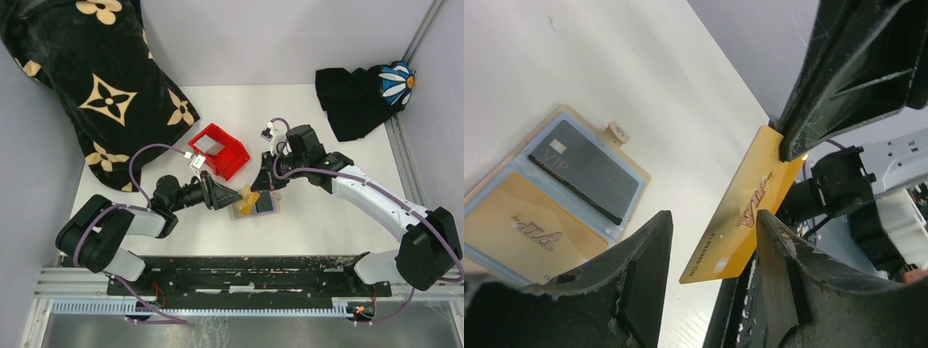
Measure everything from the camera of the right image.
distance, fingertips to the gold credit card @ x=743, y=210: 1.5 cm
